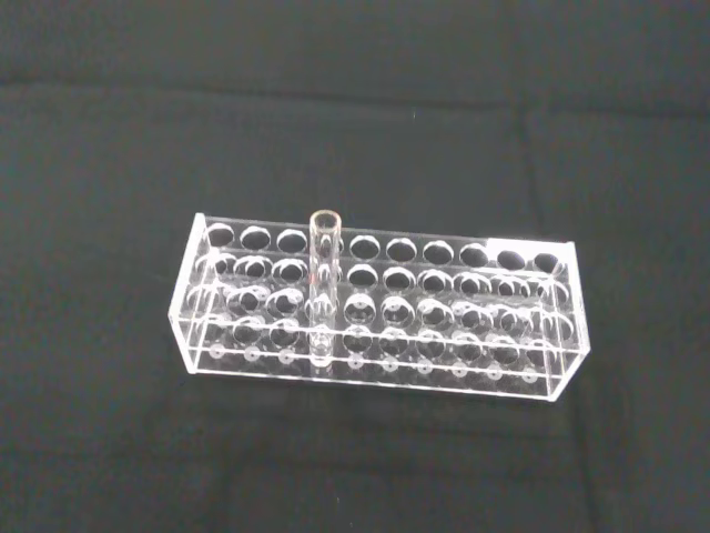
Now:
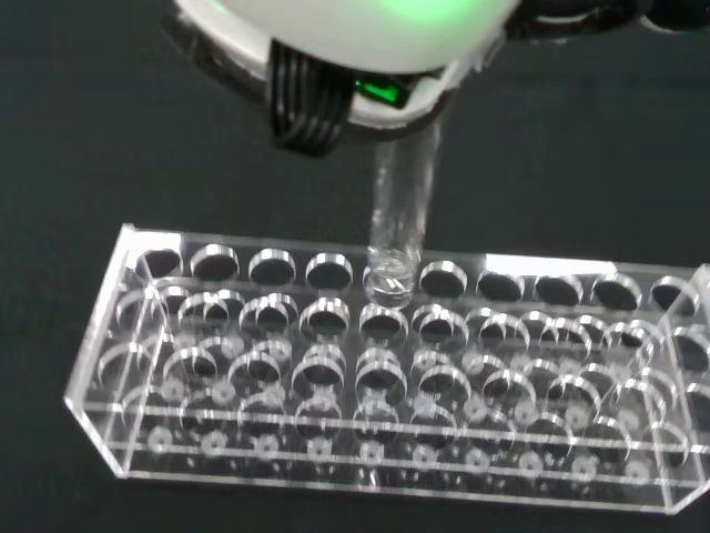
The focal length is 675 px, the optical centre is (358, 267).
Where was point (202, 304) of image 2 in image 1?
[245, 263]
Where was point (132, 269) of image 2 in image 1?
[203, 238]
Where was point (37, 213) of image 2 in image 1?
[125, 201]
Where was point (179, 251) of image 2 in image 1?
[232, 230]
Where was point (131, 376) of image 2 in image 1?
[200, 307]
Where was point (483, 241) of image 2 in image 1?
[439, 223]
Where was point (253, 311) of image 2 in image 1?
[278, 268]
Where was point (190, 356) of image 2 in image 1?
[238, 294]
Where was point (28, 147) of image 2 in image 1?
[115, 153]
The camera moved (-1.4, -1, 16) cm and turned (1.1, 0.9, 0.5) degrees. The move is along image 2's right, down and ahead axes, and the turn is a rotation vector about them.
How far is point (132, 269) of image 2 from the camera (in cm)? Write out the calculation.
Same point in image 1: (203, 238)
Lens distortion: small
Corrected for the turn = (203, 238) rotated by (-1.1, -0.9, -0.5) degrees = (192, 252)
Disparity in x = 192 − 132 = 60 px
Pixels from centre = 192 − 358 = -166 px
Depth = (focal length × move right − pixels from centre × move ahead) ÷ disparity = (675 × (-1.4) − (-166) × 16) ÷ 60 = (-945 − (-2656)) ÷ 60 = 1711 ÷ 60 = 28.5 cm
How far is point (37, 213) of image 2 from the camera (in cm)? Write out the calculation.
Same point in image 1: (125, 201)
Lens distortion: small
Corrected for the turn = (125, 201) rotated by (-1.1, -0.9, -0.5) degrees = (113, 216)
Disparity in x = 113 − 37 = 76 px
Pixels from centre = 113 − 358 = -245 px
Depth = (focal length × move right − pixels from centre × move ahead) ÷ disparity = (675 × (-1.4) − (-245) × 16) ÷ 76 = (-945 − (-3920)) ÷ 76 = 2975 ÷ 76 = 39.1 cm
